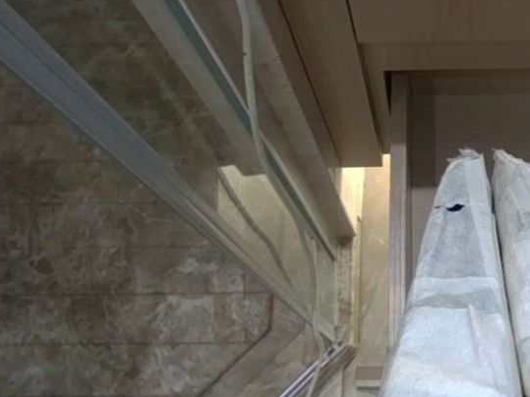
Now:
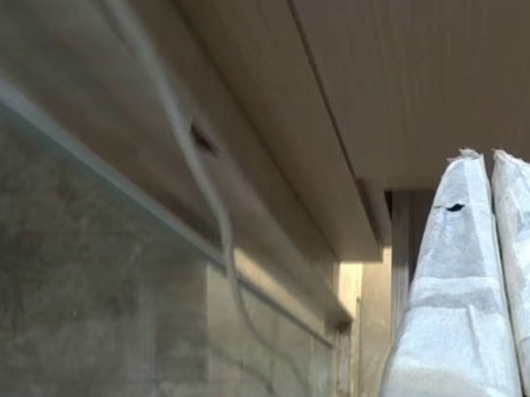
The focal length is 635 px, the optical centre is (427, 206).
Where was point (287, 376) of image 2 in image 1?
[295, 255]
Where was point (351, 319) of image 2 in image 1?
[352, 234]
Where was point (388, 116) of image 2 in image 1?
out of view
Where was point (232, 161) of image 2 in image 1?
out of view
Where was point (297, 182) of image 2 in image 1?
[304, 55]
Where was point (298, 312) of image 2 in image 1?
[304, 202]
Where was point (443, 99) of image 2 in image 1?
out of view
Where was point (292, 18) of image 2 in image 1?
out of view
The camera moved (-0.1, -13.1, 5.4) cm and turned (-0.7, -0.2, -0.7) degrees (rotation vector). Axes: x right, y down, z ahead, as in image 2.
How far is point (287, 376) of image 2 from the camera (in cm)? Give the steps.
In image 1: (295, 255)
Lens distortion: small
With the camera's turn undone = (295, 255) rotated by (0.7, 0.2, 0.7) degrees = (297, 246)
Parallax in y = 246 - 376 = -130 px
Pixels from centre = 246 - 206 = 40 px
Depth = (focal length × move down - pixels from centre × move ahead) / parallax = (635 × (-13.1) - 40 × 5.4) / (-130) = (-8318.5 - 216) / (-130) = -8534.5 / (-130) = 65.7 cm
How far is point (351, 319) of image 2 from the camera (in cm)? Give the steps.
In image 1: (352, 234)
Lens distortion: small
With the camera's turn undone = (352, 234) rotated by (0.7, 0.2, 0.7) degrees = (354, 225)
Parallax in y = 225 - 319 = -94 px
Pixels from centre = 225 - 206 = 19 px
Depth = (focal length × move down - pixels from centre × move ahead) / parallax = (635 × (-13.1) - 19 × 5.4) / (-94) = (-8318.5 - 102.6) / (-94) = -8421.1 / (-94) = 89.6 cm
